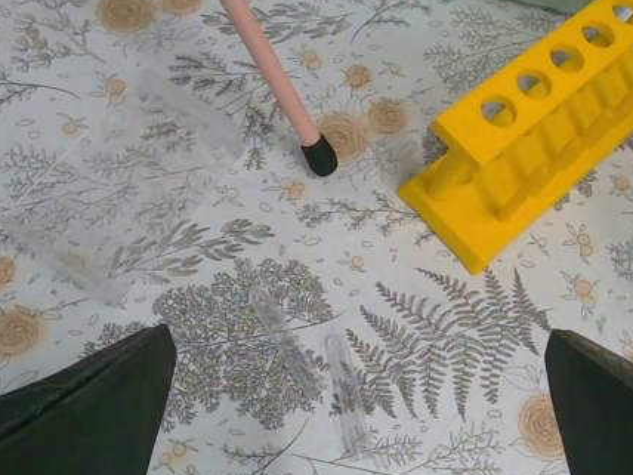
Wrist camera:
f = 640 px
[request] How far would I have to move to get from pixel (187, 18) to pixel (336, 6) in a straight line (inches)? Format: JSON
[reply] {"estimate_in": 4.4}
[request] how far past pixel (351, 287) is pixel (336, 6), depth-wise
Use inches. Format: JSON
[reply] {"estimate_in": 3.4}
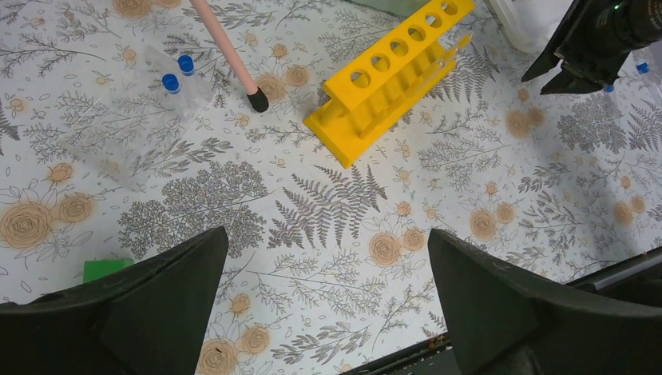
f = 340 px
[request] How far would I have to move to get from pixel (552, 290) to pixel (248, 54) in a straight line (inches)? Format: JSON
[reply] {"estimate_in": 16.4}
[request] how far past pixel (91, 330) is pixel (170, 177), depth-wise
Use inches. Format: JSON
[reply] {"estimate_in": 11.7}
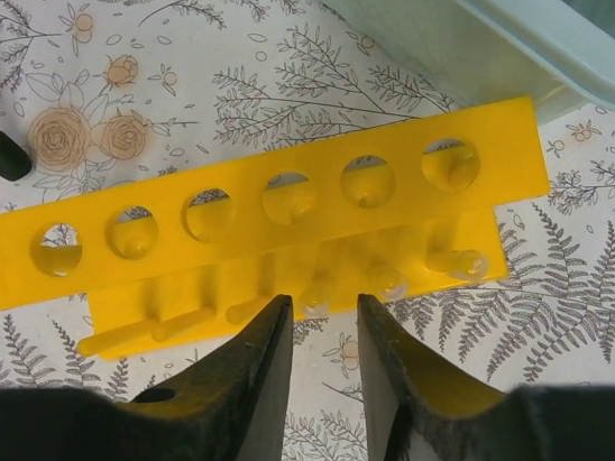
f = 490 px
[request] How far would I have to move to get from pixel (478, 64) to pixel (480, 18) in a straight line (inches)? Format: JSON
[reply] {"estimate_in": 2.1}
